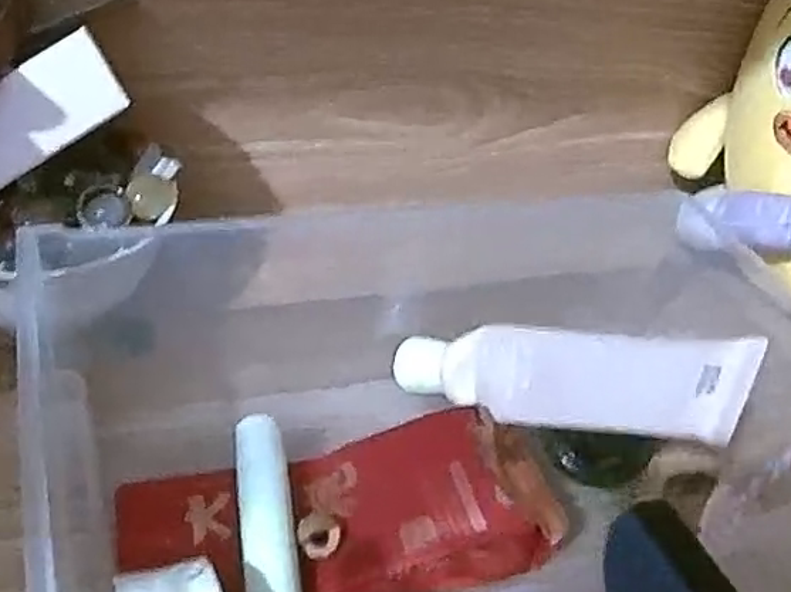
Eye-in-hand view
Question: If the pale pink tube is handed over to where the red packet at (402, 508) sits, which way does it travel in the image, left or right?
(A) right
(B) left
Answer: (B)

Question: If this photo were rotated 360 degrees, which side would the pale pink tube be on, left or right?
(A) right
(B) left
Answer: (A)

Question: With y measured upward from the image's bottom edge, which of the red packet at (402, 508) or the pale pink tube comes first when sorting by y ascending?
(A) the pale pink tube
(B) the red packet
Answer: (B)

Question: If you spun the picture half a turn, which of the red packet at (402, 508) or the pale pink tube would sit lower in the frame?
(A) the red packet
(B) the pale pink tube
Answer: (B)

